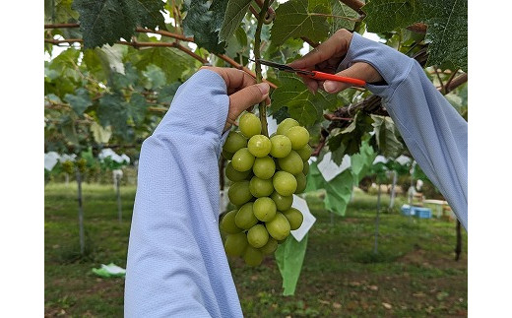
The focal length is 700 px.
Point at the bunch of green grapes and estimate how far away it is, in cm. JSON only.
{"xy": [264, 187], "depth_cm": 93.9}
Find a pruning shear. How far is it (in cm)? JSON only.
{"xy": [312, 73], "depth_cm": 93.0}
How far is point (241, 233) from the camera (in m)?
0.979
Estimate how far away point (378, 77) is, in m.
0.974
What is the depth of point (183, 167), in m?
0.813
